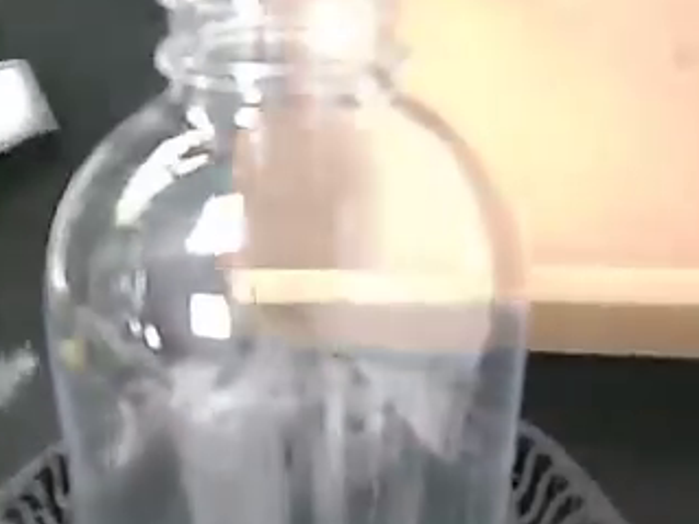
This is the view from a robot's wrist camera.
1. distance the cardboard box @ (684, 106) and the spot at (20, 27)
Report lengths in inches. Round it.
6
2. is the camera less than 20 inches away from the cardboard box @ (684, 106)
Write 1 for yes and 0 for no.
1
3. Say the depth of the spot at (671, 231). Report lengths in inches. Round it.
9
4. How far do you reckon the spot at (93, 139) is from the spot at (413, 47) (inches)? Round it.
3
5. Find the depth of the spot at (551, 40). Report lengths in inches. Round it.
10
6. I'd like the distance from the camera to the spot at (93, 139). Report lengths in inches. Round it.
9
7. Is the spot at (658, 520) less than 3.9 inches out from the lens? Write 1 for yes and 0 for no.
0
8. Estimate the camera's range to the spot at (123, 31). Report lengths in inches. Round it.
9
